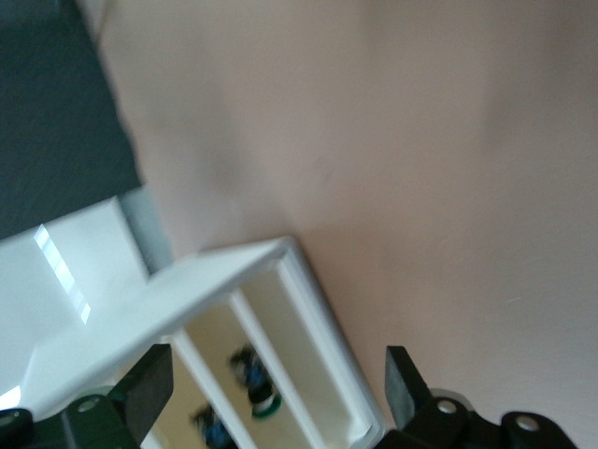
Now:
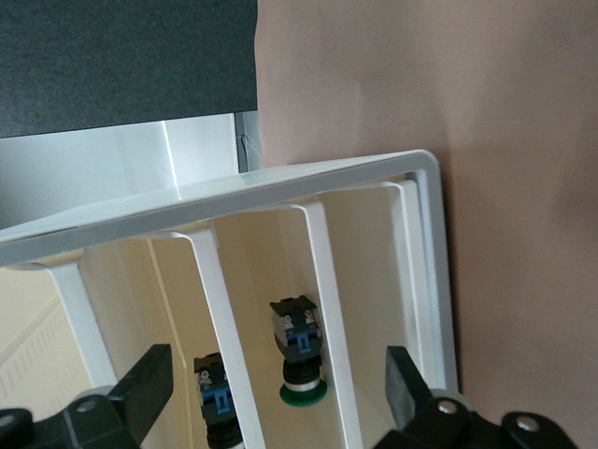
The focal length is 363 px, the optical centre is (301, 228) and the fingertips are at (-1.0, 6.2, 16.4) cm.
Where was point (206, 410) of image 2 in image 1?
[209, 444]
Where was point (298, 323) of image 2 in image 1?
[249, 362]
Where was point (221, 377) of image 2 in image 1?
[212, 419]
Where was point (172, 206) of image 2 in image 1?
[156, 327]
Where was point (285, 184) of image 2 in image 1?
[216, 288]
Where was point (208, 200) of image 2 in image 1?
[175, 316]
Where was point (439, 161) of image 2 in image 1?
[297, 238]
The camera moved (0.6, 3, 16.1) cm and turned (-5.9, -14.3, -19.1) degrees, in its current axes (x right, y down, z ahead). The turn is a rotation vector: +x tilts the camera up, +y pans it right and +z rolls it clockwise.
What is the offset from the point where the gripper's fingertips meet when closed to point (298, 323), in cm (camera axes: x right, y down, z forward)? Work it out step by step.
In image 1: (249, 362)
Lens distortion: small, but the parallax is too slight for a reliable depth
Depth by eye ≈ 26.9 cm
Right of the camera = (x - centre x) · depth / focal length = (298 - 301) · 26.9 / 363 = -0.2 cm
Down from the camera = (y - centre y) · depth / focal length = (323 - 228) · 26.9 / 363 = 7.0 cm
Offset = (right, down, depth) - fingertips = (-0.2, 7.0, 26.9) - (-1.0, 6.2, 16.4) = (0.8, 0.8, 10.5) cm
Would the fingertips close on that exact spot? no
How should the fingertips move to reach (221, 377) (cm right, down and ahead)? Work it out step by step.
In image 1: (212, 419)
Lens distortion: small
Corrected for the turn = (212, 419) rotated by (5.9, 14.3, 19.1) degrees = (258, 345)
Parallax in x = 258 - 221 = 37 px
Pixels from centre = 258 - 301 = -43 px
Depth = (focal length · move right - pixels from centre · move ahead) / parallax = (363 · 0.6 - (-43) · 16.1) / 37 = (217.8 - (-692.3)) / 37 = 910.1 / 37 = 24.6 cm
Right of the camera = (x - centre x) · depth / focal length = (221 - 301) · 24.6 / 363 = -5.4 cm
Down from the camera = (y - centre y) · depth / focal length = (377 - 228) · 24.6 / 363 = 10.1 cm
Offset = (right, down, depth) - fingertips = (-5.4, 10.1, 24.6) - (-1.0, 6.2, 16.4) = (-4.4, 3.9, 8.2) cm
Would the fingertips close on that exact spot? no
